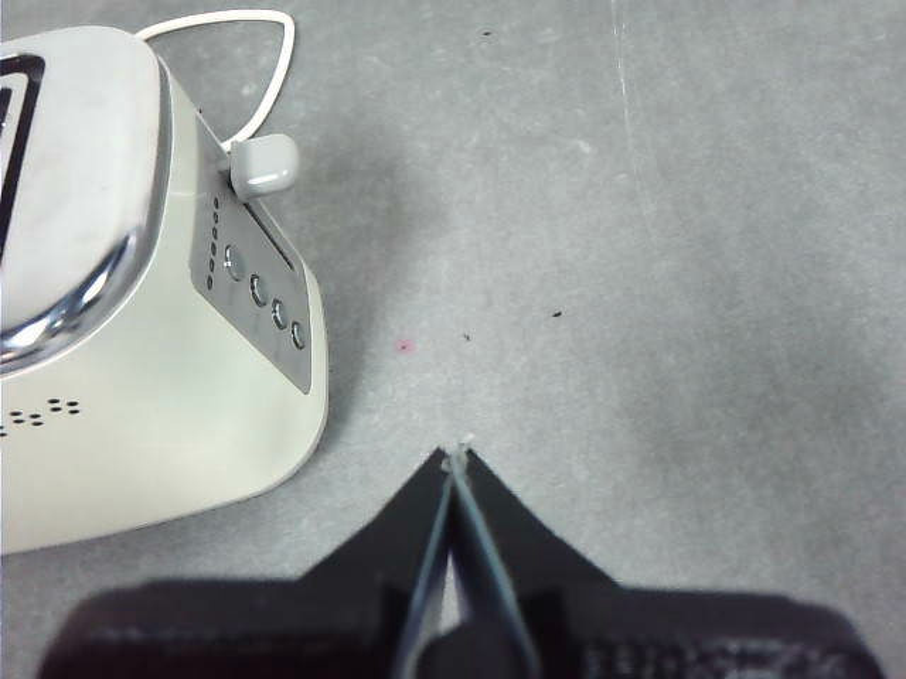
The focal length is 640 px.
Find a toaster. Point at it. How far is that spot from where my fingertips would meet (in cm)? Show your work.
Where the fingertips would meet: at (463, 460), depth ≈ 13.4 cm
Toaster: at (164, 361), depth ≈ 22.2 cm
Forward = object depth - fingertip depth = 22.2 - 13.4 = 8.8 cm
Right of the fingertips ≈ -10.3 cm
Down from the fingertips ≈ -1.8 cm
Straight-line distance = √(forward² + right² + down²) = √(8.8² + (-10.3)² + (-1.8)²) = 13.7 cm
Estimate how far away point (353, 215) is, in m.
0.42
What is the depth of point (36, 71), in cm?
23.9
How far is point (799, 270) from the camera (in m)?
0.35
